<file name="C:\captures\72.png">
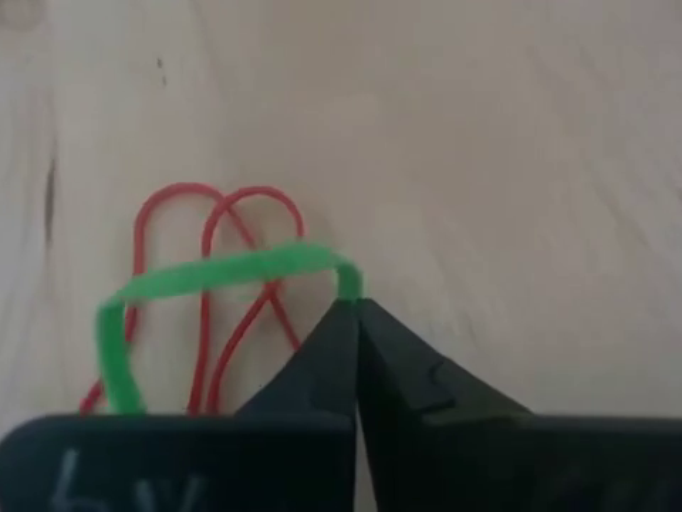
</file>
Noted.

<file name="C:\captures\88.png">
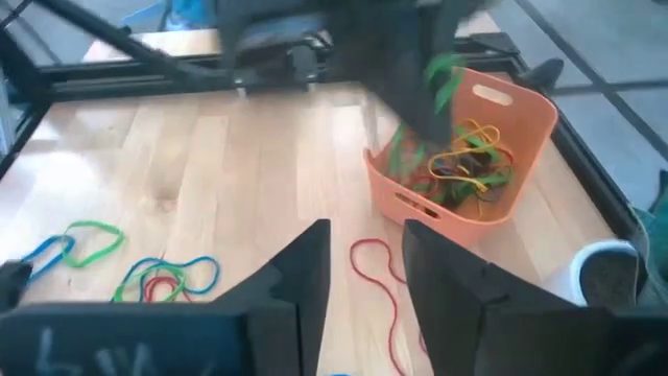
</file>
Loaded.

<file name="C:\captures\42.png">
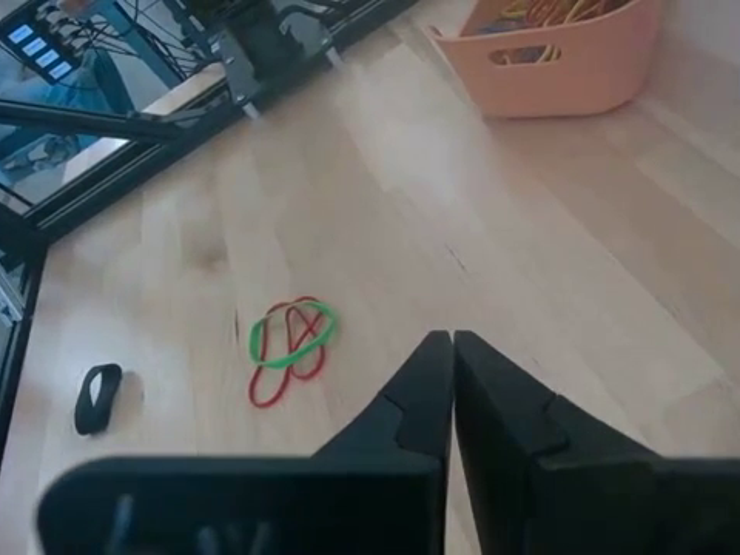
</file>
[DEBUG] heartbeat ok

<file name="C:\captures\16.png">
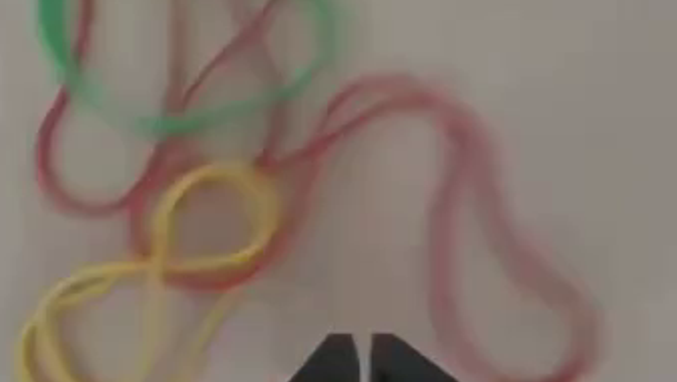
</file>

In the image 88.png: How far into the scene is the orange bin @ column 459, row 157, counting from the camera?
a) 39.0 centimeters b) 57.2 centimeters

a

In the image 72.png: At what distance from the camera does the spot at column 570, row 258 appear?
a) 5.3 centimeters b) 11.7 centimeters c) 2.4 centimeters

b

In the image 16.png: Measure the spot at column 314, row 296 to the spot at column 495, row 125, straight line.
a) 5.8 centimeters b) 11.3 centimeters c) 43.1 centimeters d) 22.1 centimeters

a

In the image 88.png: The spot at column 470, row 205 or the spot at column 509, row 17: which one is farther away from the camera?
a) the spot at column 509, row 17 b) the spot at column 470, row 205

a

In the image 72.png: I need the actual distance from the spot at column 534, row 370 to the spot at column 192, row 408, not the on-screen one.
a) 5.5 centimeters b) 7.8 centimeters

b

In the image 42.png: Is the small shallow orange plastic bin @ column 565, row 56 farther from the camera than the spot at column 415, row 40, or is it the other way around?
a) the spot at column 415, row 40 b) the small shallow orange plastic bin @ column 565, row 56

a

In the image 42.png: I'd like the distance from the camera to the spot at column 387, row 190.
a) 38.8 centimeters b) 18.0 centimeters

a

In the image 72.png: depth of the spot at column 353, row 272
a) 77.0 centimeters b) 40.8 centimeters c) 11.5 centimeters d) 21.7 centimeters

c

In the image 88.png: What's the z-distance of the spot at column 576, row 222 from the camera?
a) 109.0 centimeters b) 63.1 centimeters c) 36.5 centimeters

c

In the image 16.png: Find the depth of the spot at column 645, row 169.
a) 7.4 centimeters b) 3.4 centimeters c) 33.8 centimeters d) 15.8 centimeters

d

